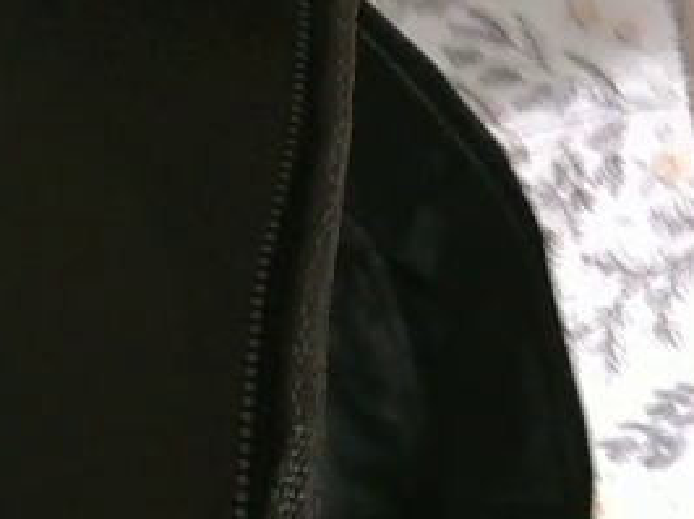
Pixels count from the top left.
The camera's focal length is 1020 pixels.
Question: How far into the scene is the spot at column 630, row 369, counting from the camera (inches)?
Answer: It's about 14.8 in away.

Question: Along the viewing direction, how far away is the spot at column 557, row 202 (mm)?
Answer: I'd estimate 389 mm.

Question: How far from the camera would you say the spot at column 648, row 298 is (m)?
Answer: Its depth is about 0.386 m.

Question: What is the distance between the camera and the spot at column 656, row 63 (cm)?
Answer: The depth is 41.3 cm.

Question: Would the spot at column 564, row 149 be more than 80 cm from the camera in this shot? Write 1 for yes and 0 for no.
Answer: 0

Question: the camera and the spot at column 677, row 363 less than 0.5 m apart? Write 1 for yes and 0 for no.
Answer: 1

